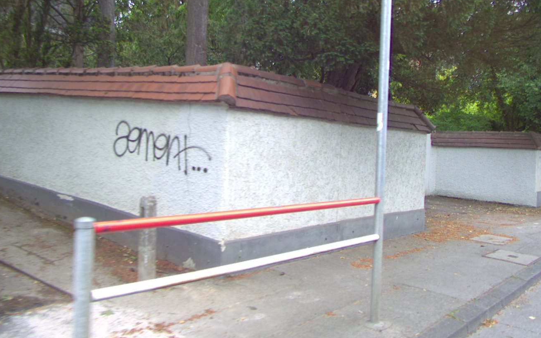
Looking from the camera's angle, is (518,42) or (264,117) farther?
(518,42)

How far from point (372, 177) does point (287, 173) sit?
2.06 meters

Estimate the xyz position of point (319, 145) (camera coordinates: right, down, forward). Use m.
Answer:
(0.63, -0.31, 5.59)

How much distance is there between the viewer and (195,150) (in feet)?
14.9

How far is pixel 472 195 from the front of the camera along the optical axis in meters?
15.0

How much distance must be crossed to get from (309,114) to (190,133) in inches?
62.2

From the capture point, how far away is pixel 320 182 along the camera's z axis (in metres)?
5.68

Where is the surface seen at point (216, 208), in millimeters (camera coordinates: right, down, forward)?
(-591, 413, 4445)

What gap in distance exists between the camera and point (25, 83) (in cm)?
620

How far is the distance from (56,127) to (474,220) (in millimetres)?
8536

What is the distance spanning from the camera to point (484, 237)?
779 centimetres

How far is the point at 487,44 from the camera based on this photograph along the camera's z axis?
742cm

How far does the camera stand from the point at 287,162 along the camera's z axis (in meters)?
5.12

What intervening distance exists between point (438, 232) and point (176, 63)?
18.4 feet

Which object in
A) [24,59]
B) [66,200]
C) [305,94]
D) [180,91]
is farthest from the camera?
[24,59]

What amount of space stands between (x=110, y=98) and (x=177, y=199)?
1.71 metres

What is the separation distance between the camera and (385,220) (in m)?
7.02

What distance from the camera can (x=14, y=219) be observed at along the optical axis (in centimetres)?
555

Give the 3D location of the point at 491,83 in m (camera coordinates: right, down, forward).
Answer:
(8.92, -3.36, 18.07)

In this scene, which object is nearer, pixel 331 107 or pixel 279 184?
pixel 279 184

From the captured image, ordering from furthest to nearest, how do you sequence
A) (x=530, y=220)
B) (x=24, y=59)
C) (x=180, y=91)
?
(x=530, y=220) > (x=24, y=59) > (x=180, y=91)

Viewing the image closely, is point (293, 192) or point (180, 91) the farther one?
point (293, 192)

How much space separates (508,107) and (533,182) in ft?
20.0
